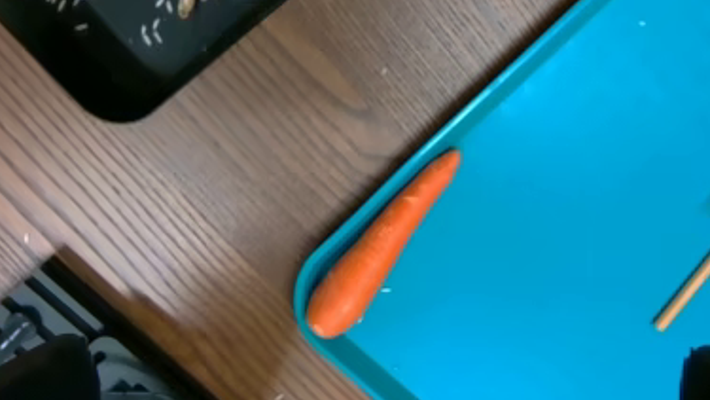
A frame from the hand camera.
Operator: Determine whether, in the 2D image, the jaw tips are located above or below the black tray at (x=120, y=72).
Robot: Below
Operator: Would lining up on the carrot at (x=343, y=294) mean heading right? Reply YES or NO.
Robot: NO
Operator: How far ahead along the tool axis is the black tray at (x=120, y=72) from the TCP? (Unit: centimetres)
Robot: 25.5 centimetres
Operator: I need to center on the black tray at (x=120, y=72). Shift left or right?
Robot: Left
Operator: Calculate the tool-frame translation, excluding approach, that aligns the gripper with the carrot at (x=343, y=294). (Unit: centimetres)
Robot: 2.7 centimetres left; 16.1 centimetres down
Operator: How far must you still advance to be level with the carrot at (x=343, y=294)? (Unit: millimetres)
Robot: 215 millimetres
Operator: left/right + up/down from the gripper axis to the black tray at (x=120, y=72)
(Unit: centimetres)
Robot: 15.1 centimetres left; 3.9 centimetres down
